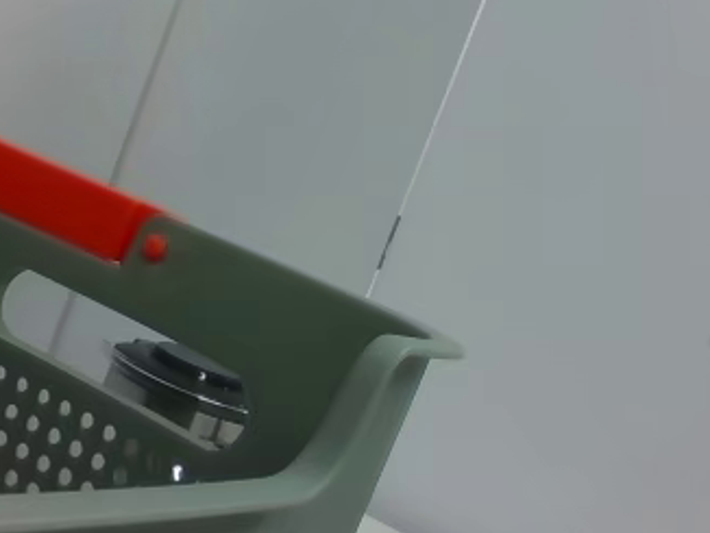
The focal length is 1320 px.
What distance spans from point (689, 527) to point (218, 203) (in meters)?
0.399

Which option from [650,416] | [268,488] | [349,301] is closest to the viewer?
[268,488]

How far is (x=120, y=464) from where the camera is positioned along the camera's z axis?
0.430 meters

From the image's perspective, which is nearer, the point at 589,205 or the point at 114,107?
the point at 114,107

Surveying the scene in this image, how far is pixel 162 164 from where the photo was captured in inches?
26.76

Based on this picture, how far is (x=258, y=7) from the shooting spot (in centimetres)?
70.7

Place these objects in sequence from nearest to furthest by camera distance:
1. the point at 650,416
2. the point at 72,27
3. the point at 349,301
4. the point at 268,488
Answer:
the point at 268,488
the point at 349,301
the point at 72,27
the point at 650,416

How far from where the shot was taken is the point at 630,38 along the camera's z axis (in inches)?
37.51

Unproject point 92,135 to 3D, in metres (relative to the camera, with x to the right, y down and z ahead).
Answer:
(-0.124, -0.062, 0.621)

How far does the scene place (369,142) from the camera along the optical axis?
90.7 cm

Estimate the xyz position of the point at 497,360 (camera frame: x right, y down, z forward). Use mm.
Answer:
(102, 67, 973)

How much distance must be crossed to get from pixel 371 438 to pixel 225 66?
412 mm

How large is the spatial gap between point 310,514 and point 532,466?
66.0 cm

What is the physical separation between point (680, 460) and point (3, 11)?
57.6cm

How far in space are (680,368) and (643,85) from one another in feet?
0.643

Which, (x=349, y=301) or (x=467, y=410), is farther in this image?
(x=467, y=410)

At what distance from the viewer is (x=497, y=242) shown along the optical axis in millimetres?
979

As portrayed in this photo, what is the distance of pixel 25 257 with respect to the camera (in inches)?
17.87

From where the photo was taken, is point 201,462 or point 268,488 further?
point 201,462

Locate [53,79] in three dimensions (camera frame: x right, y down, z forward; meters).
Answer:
(-0.135, -0.084, 0.584)

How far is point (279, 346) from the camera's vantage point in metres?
0.405

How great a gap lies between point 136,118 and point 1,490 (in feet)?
0.825

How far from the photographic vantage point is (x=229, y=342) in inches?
16.29
